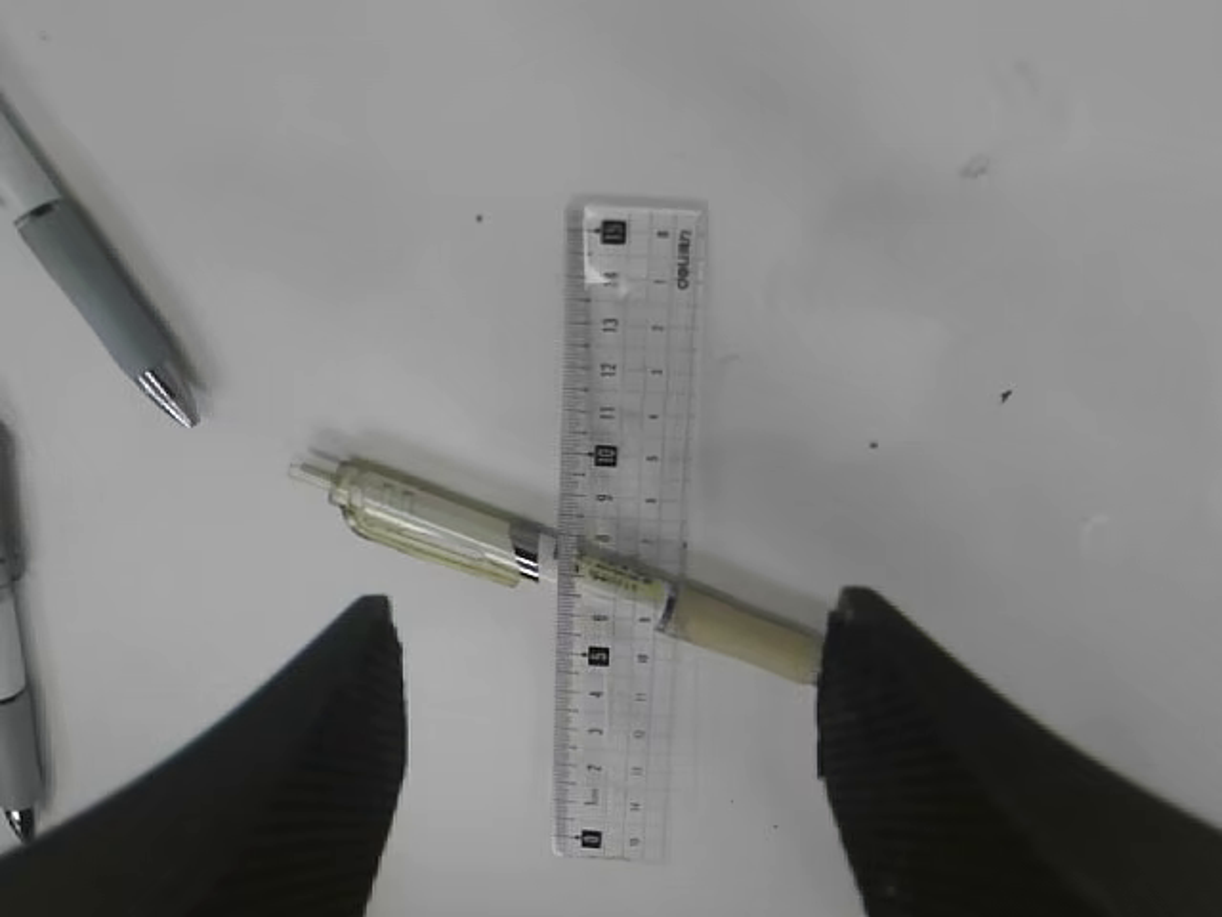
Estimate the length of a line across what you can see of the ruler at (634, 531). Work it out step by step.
Actual size ≈ 3.1 cm
Opposite edges: (559, 529), (685, 533)
Size in pixels = √((685 − 559)² + (533 − 529)²) = 126 px
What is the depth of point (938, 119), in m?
0.186
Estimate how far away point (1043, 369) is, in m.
0.202
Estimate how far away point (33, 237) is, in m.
0.205
